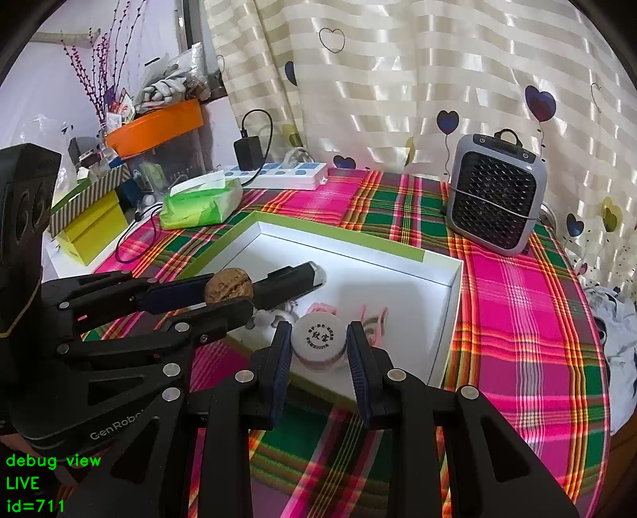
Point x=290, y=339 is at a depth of 111 mm.
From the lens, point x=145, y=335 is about 84 mm away.
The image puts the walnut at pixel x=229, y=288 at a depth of 137 mm.
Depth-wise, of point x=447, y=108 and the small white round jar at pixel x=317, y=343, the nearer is the small white round jar at pixel x=317, y=343.
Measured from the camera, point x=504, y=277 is 218 mm away.
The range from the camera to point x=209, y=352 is 191 mm.
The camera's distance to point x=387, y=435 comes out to 130 mm.
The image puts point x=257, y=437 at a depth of 136 mm.
